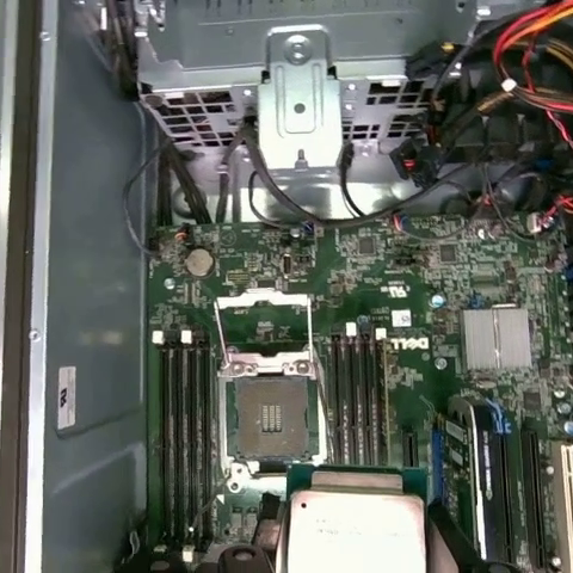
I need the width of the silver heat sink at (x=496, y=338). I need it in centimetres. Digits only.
4.4
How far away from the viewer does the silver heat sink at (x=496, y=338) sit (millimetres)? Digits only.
327
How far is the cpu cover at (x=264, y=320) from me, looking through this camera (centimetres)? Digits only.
34.4
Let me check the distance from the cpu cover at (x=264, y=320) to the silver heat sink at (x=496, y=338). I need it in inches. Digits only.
6.4
